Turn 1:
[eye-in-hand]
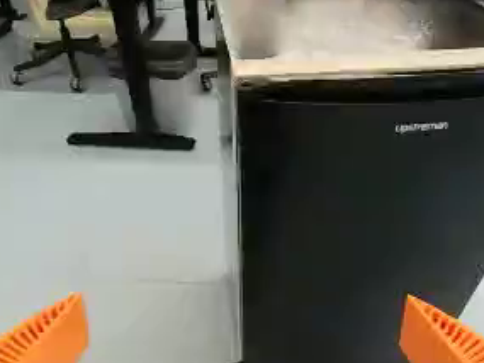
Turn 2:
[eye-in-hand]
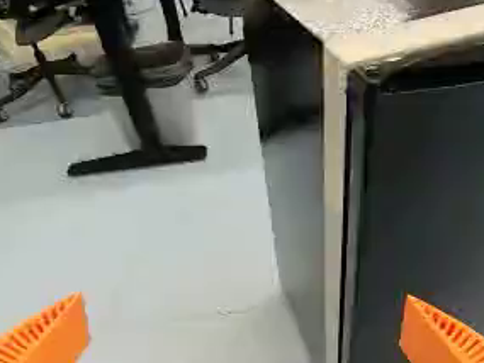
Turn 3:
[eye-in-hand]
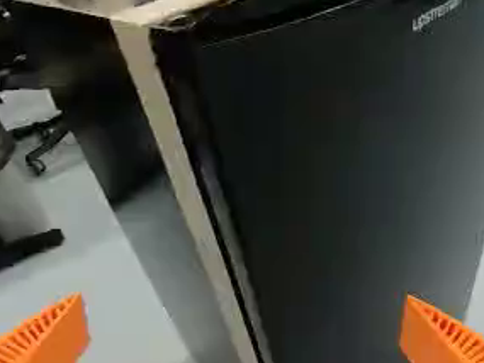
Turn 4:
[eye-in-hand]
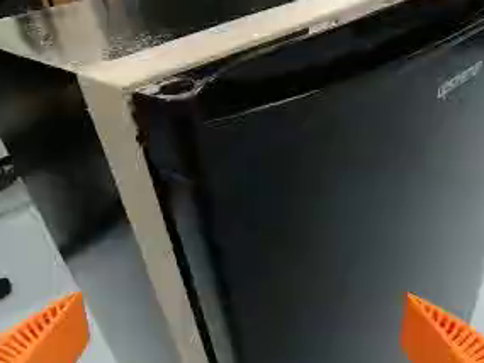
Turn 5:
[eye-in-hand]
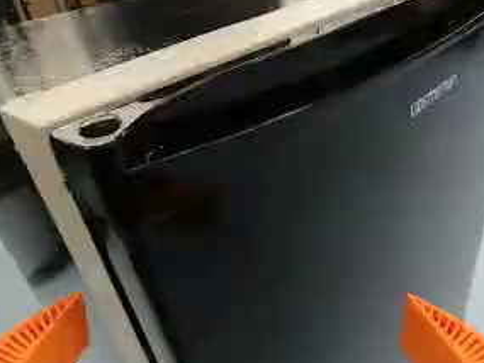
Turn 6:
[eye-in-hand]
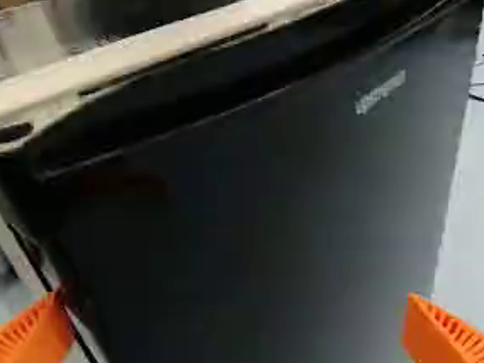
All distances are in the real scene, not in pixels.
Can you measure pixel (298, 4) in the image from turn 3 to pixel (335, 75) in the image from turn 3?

6 cm

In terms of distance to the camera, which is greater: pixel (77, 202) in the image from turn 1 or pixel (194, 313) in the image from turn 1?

Pixel (77, 202) in the image from turn 1

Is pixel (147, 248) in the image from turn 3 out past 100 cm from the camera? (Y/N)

N

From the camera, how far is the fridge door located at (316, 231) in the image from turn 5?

22 cm

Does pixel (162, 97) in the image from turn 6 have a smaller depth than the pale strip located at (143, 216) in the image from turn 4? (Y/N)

Y

